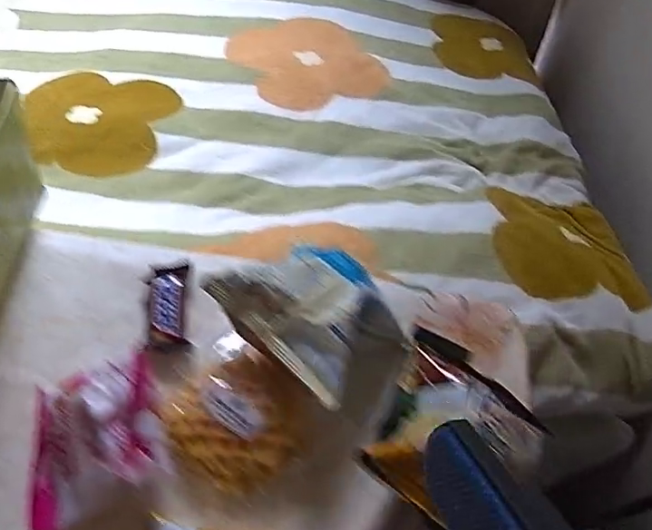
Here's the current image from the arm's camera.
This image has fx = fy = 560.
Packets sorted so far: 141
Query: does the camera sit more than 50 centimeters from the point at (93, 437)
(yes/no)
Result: No
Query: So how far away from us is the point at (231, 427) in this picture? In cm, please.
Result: About 32.5 centimeters
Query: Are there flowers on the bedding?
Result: Yes, there are.
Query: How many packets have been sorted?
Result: 141 packets
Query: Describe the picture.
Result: Several snack packets lie on a pale surface beside bedding with green and white stripes and large flowers, with part of a dark blue gripper at the bottom.
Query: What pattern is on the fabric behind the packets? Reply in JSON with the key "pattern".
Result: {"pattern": "stripes with large flowers"}
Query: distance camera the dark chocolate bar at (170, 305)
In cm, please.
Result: About 38.2 centimeters
